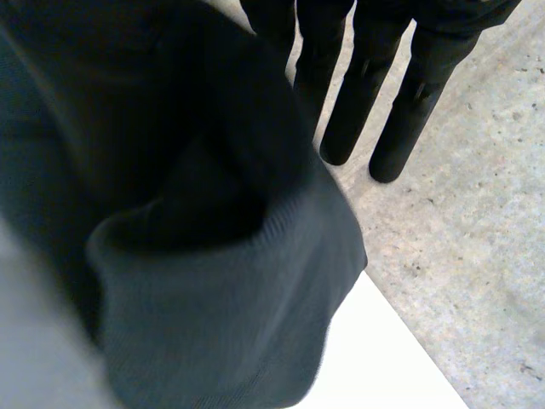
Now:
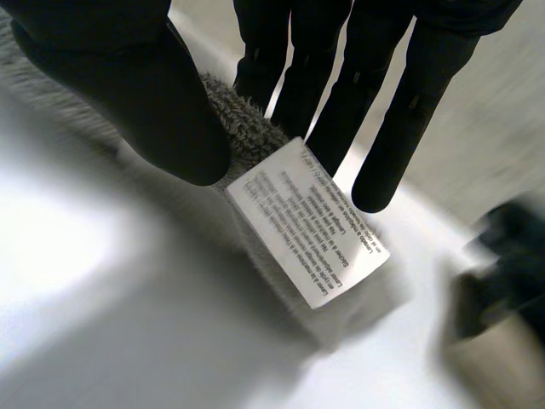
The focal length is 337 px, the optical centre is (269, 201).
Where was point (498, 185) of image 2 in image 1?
[527, 380]
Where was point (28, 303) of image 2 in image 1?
out of view
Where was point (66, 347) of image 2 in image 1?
out of view
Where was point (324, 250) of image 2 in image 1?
out of view
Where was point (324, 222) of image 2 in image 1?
out of view
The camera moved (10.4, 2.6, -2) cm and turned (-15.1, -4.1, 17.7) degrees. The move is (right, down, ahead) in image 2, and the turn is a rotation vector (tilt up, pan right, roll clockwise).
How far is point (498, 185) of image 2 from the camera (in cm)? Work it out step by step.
Match in image 1: (527, 380)
Lens distortion: small
Without the rotation = (527, 380) rotated by (15.1, 4.1, -17.7) degrees = (577, 200)
Shift in x = 577 - 498 = 79 px
Pixels from centre = 577 - 269 = 308 px
Depth = (focal length · move right - pixels from centre · move ahead) / shift = (337 · 10.4 - 308 · (-2)) / 79 = (3504.8 - (-616)) / 79 = 4120.8 / 79 = 52.2 cm
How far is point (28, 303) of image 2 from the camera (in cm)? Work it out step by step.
Match in image 1: out of view, so can't triangulate
Depth by eye ≈ 13.1 cm
